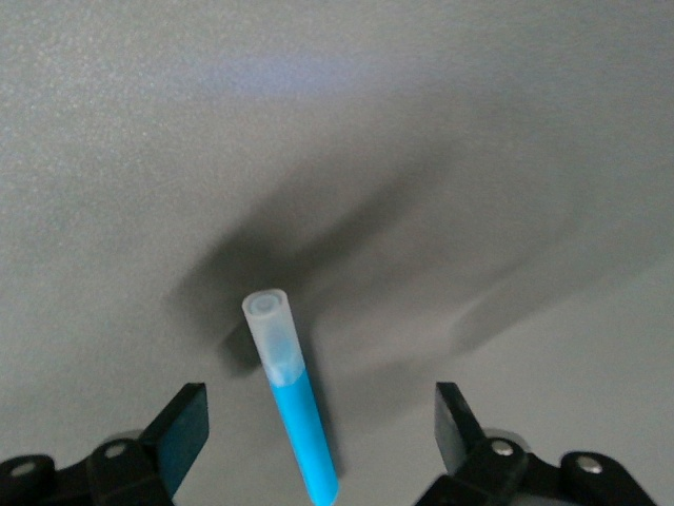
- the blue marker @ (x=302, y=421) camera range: 15.9 cm
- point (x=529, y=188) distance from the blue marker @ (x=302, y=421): 11.9 cm
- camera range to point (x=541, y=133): 12.3 cm
